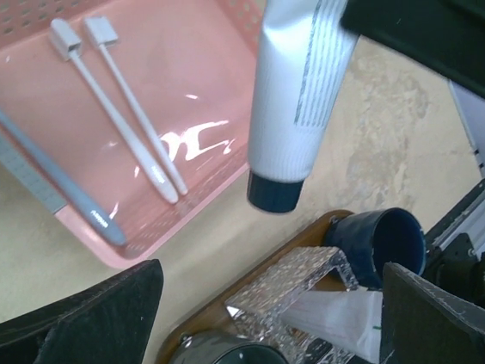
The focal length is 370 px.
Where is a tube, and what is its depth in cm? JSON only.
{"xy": [306, 43], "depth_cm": 14.5}
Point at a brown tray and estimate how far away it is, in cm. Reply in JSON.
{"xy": [210, 318], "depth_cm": 36.3}
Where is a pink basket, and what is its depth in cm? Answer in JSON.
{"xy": [184, 53], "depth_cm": 39.8}
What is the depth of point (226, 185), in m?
0.325
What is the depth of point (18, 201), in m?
0.308
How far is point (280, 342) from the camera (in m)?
0.310
